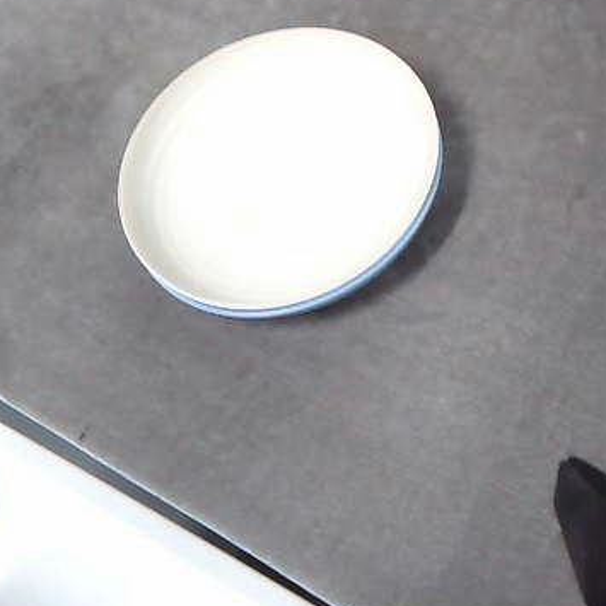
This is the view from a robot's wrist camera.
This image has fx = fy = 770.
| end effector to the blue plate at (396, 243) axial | 298mm |
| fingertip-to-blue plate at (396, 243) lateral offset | right: 67mm |
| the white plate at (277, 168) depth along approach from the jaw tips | 391mm |
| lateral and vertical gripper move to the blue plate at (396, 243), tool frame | right: 67mm, then down: 51mm |
